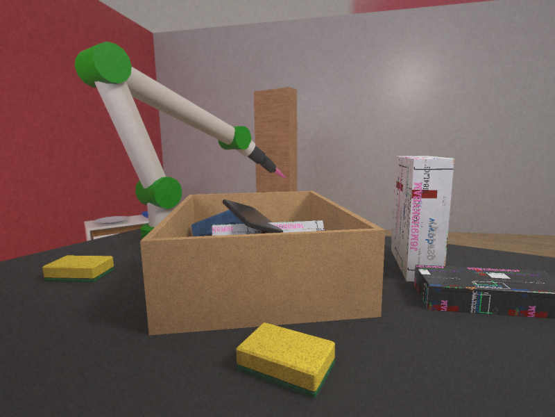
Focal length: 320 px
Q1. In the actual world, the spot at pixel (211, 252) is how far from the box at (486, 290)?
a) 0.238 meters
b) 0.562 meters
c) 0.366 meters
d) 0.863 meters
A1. c

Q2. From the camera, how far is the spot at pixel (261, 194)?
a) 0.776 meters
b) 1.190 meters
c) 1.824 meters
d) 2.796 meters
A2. a

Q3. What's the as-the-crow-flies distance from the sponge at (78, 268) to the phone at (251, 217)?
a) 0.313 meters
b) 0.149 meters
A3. a

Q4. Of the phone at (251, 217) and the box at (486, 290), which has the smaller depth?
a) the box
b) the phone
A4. a

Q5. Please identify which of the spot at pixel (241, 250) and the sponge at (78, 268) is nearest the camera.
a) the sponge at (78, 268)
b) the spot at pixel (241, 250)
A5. b

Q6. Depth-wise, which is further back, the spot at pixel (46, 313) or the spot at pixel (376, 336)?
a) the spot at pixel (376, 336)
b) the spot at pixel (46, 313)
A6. b

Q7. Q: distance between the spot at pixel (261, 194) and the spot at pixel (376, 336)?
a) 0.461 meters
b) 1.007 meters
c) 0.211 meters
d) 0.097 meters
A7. a

